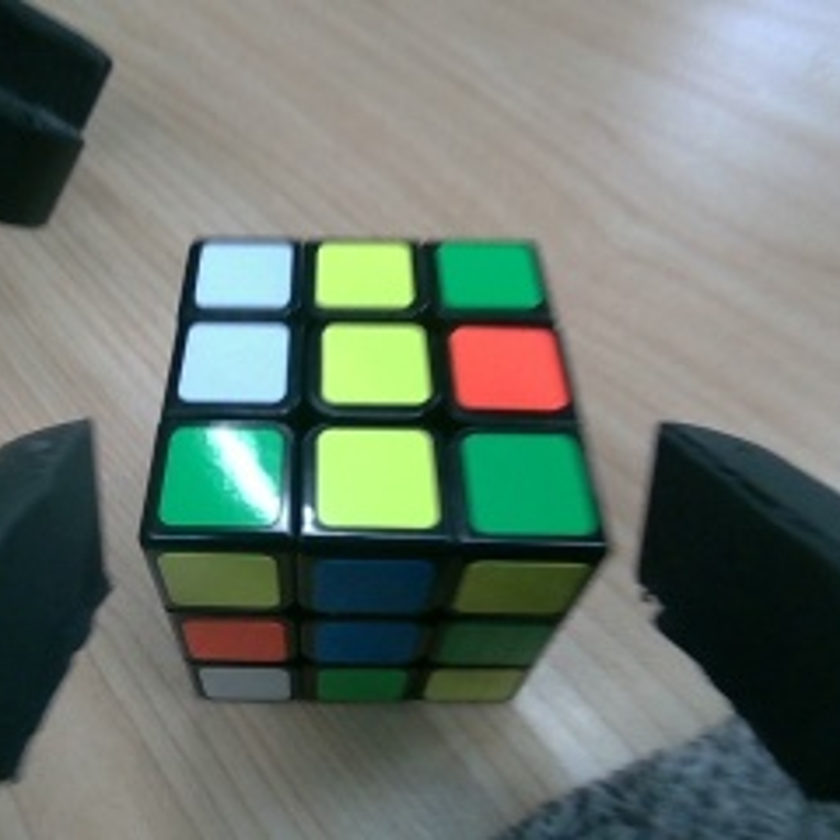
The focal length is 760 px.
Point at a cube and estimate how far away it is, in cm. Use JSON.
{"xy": [376, 463], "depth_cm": 9.3}
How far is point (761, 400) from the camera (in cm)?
17.3
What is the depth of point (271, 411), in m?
0.10
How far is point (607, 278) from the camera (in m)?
0.20
